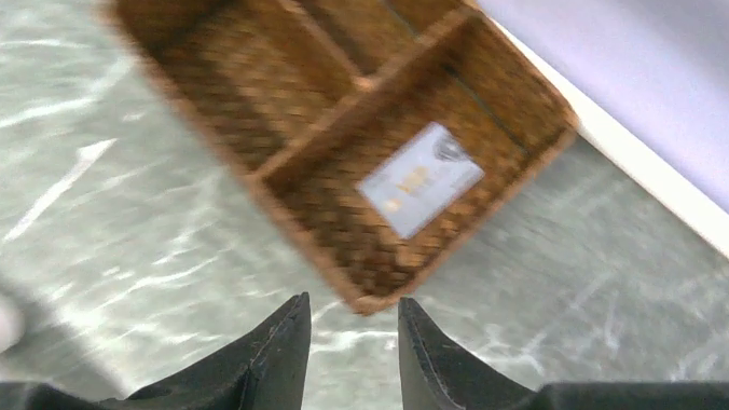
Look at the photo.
Edge to edge, the card near <421, 180> spans 5.6 centimetres.
In the real world, the longest dimension of the card near <421, 180> is about 8.4 centimetres.
